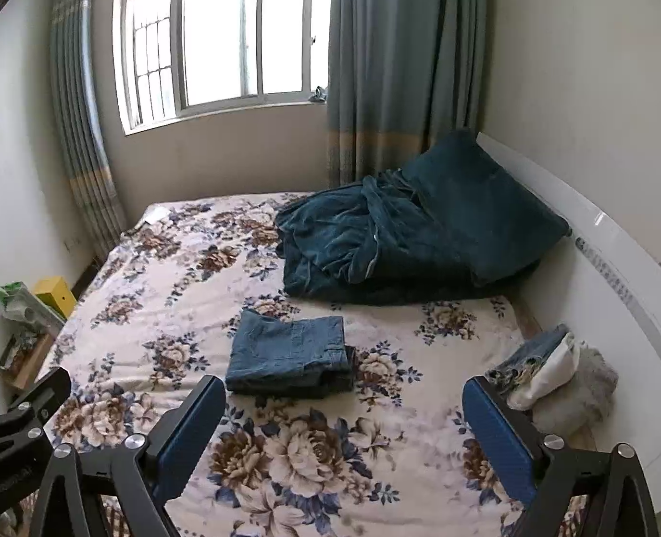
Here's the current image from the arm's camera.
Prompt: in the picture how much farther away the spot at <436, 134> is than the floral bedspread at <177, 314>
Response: Approximately 0.58 metres.

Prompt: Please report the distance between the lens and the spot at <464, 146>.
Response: Approximately 1.05 metres.

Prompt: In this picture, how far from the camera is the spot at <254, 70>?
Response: Approximately 1.45 metres.

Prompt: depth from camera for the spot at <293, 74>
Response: Approximately 1.50 metres.

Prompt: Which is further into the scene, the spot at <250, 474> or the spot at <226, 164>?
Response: The spot at <226, 164>.

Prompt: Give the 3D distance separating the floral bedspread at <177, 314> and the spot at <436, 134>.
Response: Approximately 1.53 metres.

